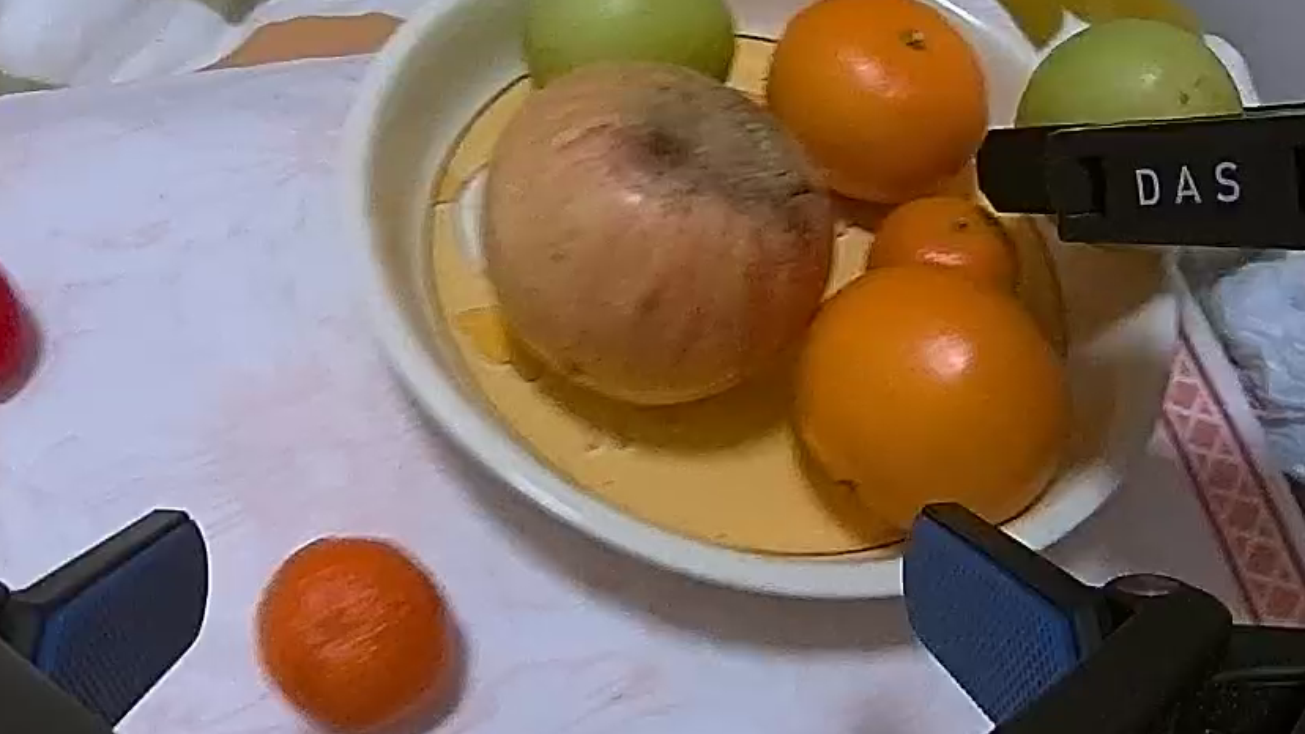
versus the cream plate at (459,51), the tiny orange at (353,633) in camera depth: closer
In this photo, the way the large orange at (932,392) must go, left or right, to reach the tiny orange at (353,633) is left.
In the image, the large orange at (932,392) is, relative to the cream plate at (459,51), on the right.
The answer for where the large orange at (932,392) is vertically in the image relative to the tiny orange at (353,633) is up.
Vertical direction in the photo, the large orange at (932,392) to the cream plate at (459,51): up.
